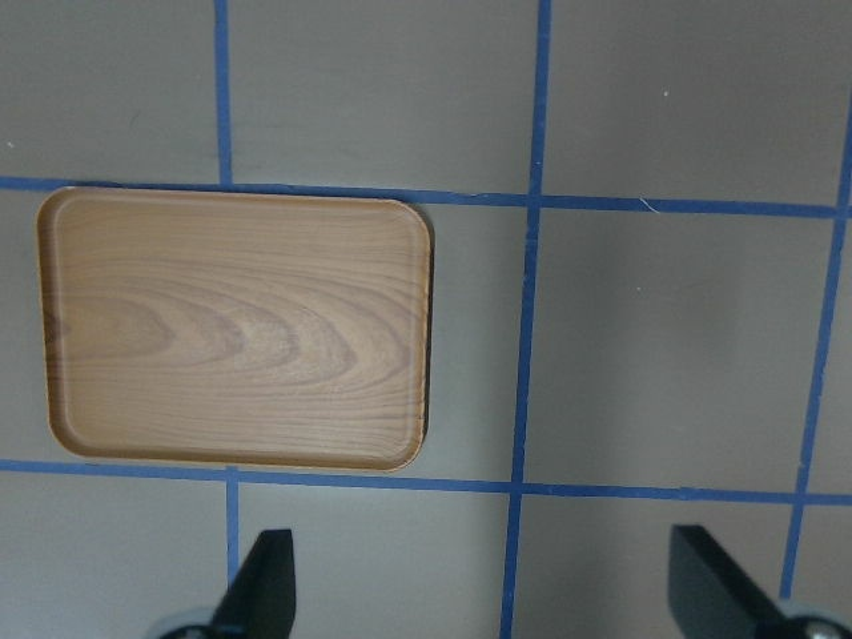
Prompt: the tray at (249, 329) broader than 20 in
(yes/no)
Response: no

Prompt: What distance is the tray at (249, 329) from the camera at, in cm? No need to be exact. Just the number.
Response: 50

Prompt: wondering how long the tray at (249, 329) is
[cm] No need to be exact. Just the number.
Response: 31

